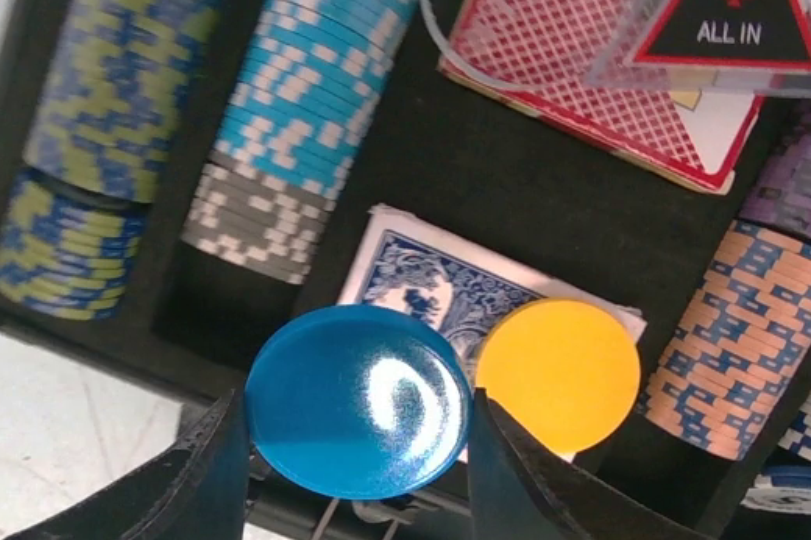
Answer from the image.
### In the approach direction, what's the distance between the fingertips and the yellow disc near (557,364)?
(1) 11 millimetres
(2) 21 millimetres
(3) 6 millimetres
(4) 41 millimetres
4

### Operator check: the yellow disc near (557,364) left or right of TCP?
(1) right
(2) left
1

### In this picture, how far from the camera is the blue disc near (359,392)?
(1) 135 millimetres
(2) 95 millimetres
1

